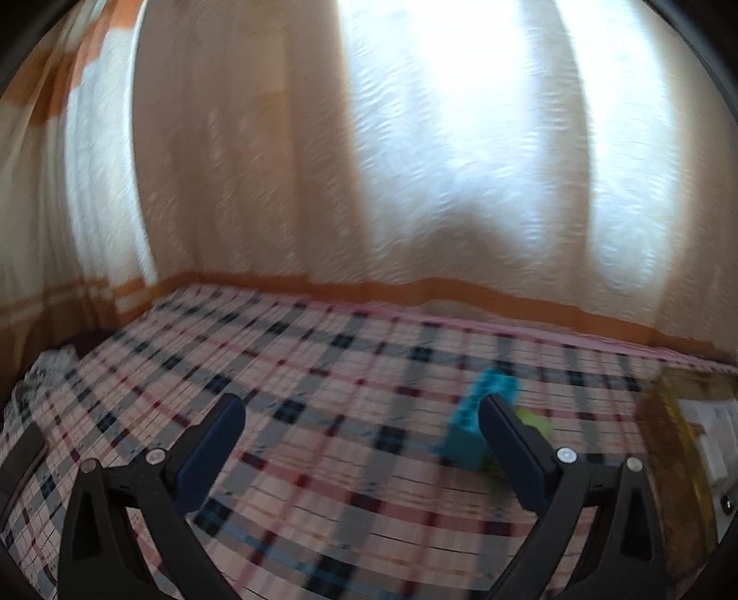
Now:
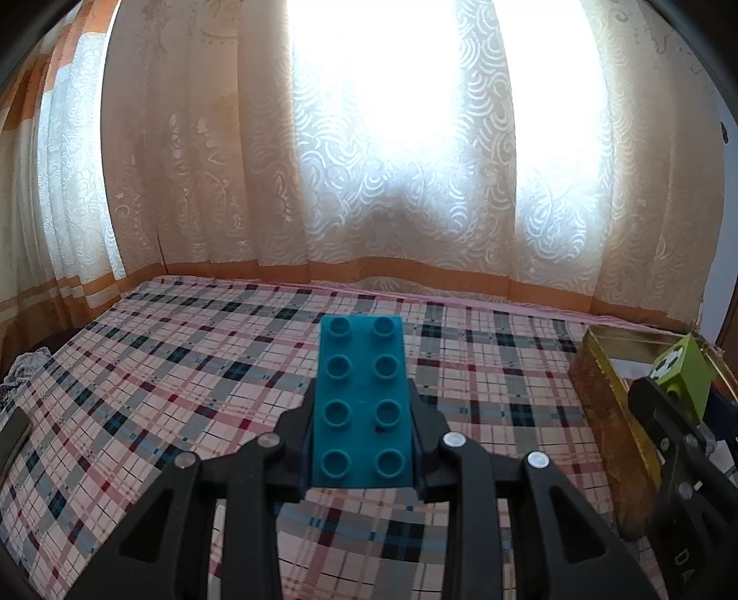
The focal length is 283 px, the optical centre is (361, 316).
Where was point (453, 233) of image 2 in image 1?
[525, 258]
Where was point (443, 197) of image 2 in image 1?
[517, 218]
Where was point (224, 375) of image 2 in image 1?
[274, 415]
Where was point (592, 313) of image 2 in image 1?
[650, 345]
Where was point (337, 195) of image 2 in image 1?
[403, 208]
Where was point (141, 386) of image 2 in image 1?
[174, 418]
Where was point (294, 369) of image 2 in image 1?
[357, 412]
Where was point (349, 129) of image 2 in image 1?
[416, 135]
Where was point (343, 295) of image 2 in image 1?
[405, 321]
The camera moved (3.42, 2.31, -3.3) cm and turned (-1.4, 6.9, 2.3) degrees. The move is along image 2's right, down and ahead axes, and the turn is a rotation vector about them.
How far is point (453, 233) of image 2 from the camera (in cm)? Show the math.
Match in image 1: (525, 258)
Lens distortion: too large to triangulate
Depth by eye: about 32.3 cm
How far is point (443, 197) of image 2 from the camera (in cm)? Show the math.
Match in image 1: (517, 218)
Lens distortion: too large to triangulate
Depth by eye: about 30.6 cm
